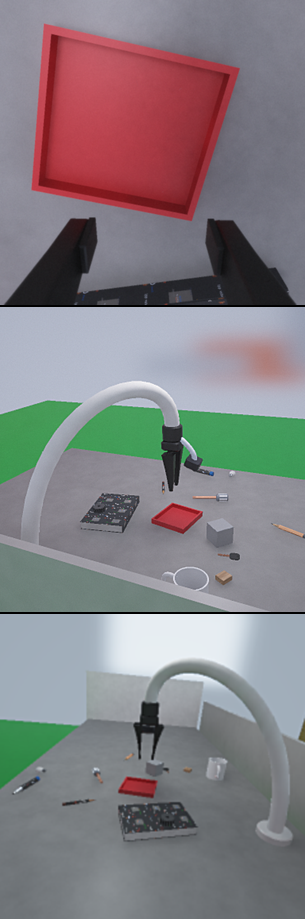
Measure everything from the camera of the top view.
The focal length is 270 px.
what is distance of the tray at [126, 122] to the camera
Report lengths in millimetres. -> 190
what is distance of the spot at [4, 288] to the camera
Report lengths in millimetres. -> 246
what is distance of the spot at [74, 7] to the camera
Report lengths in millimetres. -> 168
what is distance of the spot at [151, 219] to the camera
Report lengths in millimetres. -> 221
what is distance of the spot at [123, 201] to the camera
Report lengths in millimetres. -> 198
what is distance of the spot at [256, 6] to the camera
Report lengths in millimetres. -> 169
